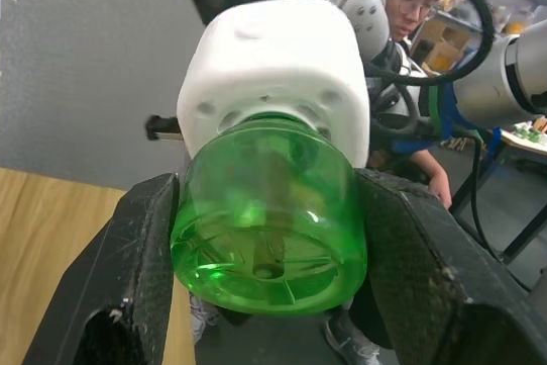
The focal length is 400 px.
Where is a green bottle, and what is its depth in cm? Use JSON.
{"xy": [264, 221], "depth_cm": 7.7}
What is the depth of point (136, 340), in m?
0.061
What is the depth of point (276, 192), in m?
0.080
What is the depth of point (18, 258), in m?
0.394
